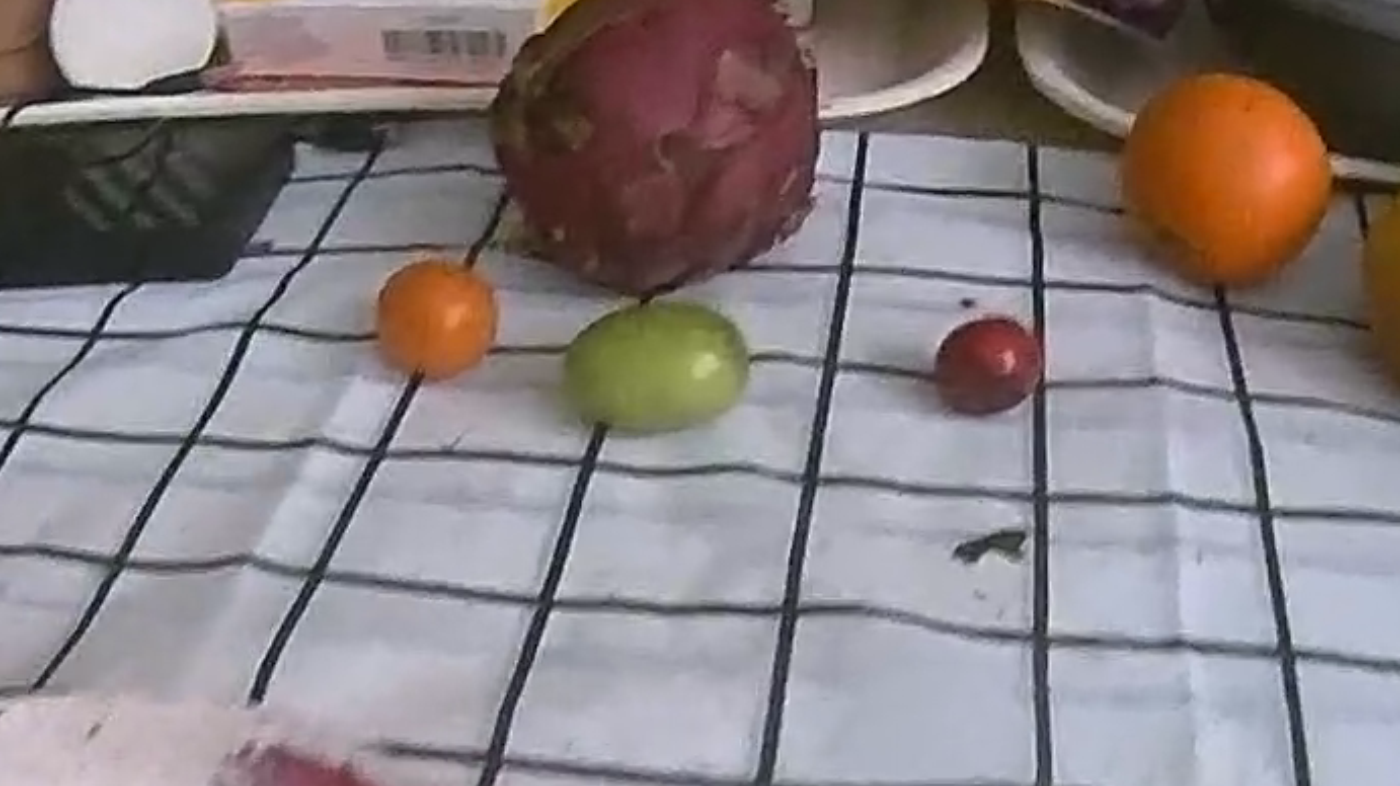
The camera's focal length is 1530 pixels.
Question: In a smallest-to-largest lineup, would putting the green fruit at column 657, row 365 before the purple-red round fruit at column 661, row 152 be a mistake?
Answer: no

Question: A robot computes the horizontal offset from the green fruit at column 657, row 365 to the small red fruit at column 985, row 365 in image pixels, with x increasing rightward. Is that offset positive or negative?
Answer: positive

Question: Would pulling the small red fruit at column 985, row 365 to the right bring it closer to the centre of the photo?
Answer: no

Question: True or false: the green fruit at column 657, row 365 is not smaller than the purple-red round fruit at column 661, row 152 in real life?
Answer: false

